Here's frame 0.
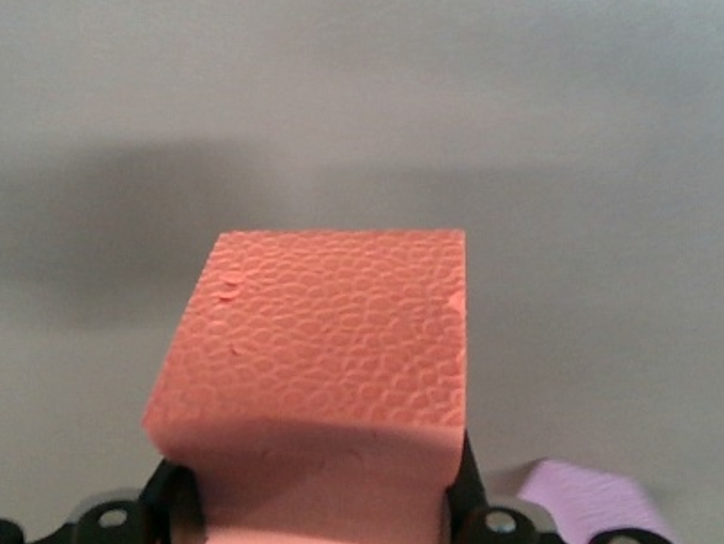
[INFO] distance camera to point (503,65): 26.6 cm.
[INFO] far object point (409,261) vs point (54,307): Point (54,307).
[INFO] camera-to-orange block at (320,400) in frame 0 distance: 13.0 cm.
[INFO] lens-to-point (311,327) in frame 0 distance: 14.7 cm.
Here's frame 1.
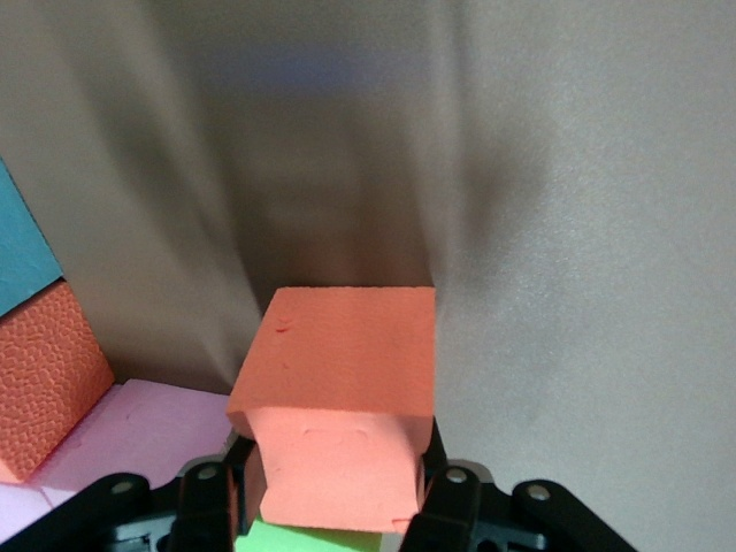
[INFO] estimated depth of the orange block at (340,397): 12.2 cm.
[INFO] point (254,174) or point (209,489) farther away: Point (254,174).
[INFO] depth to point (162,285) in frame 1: 18.5 cm.
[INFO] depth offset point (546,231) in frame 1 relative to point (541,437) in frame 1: -5.1 cm.
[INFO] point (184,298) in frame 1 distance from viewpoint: 18.7 cm.
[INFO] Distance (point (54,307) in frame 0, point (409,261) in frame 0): 18.0 cm.
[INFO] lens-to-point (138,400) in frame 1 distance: 21.1 cm.
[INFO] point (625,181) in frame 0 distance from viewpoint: 30.0 cm.
